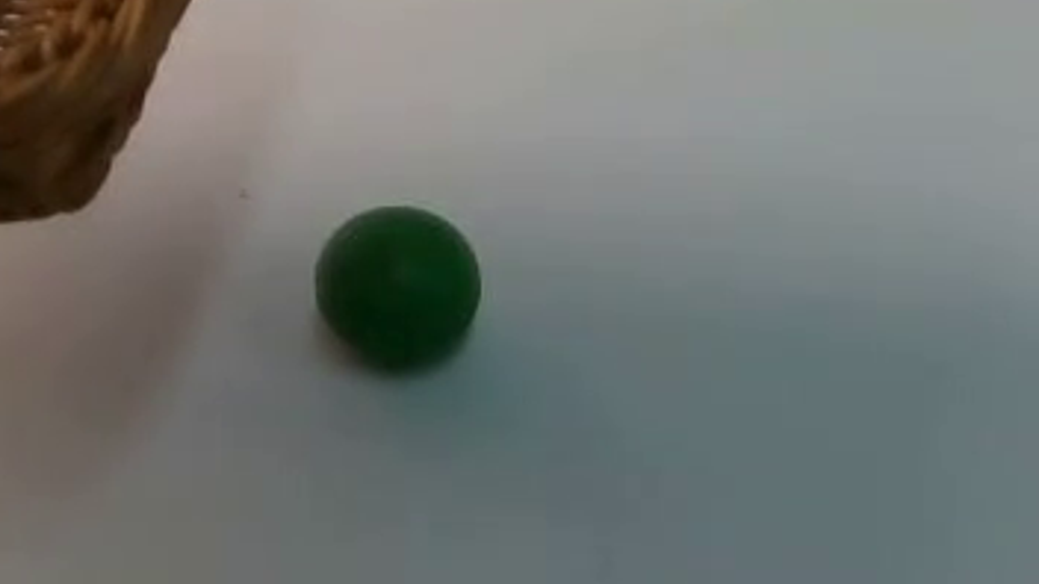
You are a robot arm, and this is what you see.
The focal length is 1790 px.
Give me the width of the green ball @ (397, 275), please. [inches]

approximately 1.7 in

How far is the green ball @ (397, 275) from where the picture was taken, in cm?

approximately 47.9 cm

